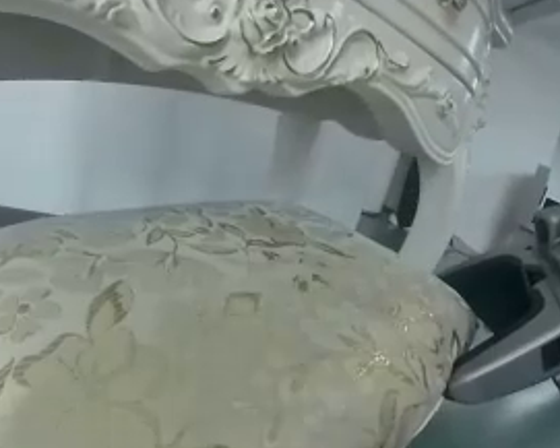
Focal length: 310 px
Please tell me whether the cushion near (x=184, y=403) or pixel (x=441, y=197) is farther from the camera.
pixel (x=441, y=197)
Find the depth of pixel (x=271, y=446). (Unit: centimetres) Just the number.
8.5
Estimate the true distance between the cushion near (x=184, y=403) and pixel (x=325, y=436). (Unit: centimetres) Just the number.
5.2
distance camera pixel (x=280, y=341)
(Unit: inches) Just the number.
4.8
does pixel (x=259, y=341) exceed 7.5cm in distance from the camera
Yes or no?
Yes.
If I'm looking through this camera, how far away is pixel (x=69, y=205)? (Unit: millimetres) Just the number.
991
